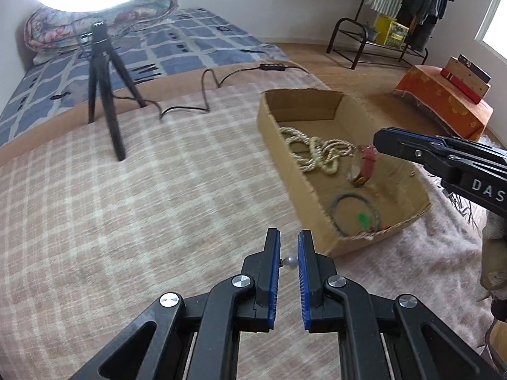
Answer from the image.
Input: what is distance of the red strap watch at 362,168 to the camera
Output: 30.1 cm
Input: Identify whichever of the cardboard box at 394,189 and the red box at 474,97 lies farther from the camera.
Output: The red box
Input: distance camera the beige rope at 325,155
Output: 35.7 cm
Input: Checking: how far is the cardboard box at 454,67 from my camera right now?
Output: 132.8 cm
